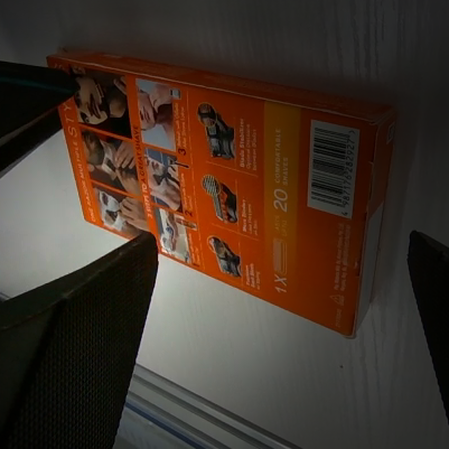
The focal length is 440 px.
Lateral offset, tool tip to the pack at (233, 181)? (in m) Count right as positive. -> -0.020
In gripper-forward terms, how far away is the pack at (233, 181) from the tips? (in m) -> 0.038
